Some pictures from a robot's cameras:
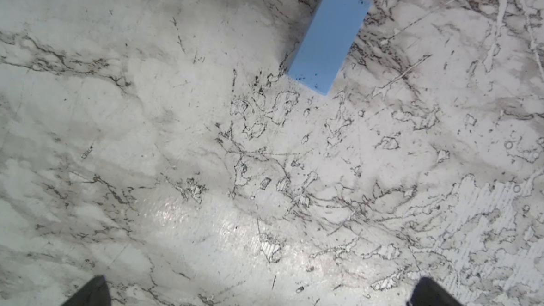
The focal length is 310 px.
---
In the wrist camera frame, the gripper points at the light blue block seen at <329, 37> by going up.
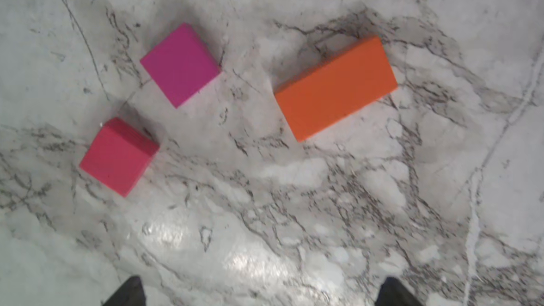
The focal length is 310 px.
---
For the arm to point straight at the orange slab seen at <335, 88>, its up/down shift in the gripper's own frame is 2.7 cm up.
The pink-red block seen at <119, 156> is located 11.2 cm from the end effector's fingertips.
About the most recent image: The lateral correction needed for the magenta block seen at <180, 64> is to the left.
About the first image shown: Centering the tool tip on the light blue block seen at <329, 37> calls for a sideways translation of 4.5 cm to the right.
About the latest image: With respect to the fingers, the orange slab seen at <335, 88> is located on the right.
